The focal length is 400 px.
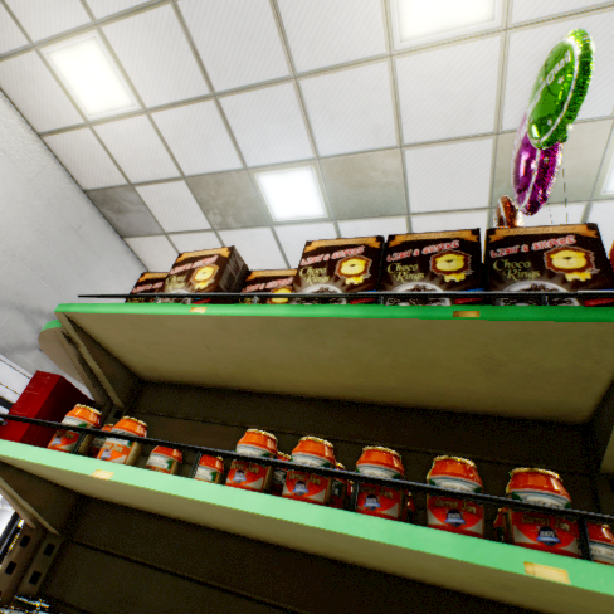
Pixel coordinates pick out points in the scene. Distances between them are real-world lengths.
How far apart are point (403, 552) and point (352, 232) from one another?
4.53 meters

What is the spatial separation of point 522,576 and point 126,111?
16.9ft

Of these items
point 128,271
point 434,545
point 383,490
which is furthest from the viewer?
point 128,271

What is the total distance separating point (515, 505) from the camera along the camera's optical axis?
0.90m

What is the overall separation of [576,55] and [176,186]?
4492mm

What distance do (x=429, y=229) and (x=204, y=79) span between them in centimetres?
300

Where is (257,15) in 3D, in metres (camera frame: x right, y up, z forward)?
(-0.44, 2.52, 3.39)

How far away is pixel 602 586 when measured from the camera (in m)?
0.76

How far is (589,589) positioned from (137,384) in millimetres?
1949

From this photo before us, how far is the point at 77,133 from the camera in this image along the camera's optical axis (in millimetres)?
4791

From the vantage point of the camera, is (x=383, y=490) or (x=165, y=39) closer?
(x=383, y=490)

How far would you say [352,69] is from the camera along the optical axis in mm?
3605

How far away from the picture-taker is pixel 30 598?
5.06 ft

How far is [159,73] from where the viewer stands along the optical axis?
3970 millimetres

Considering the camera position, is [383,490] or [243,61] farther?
[243,61]

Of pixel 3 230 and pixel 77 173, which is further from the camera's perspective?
pixel 77 173

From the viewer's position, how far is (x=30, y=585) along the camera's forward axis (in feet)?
5.27

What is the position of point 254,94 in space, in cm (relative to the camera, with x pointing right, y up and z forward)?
(-53, 214, 397)

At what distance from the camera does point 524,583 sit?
2.86 ft

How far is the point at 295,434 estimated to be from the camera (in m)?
1.74

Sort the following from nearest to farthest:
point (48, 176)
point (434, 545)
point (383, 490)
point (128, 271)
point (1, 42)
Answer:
point (434, 545) → point (383, 490) → point (1, 42) → point (48, 176) → point (128, 271)

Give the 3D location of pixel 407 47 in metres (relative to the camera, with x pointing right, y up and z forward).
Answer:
(0.83, 2.19, 3.38)

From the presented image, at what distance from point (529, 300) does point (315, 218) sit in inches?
161
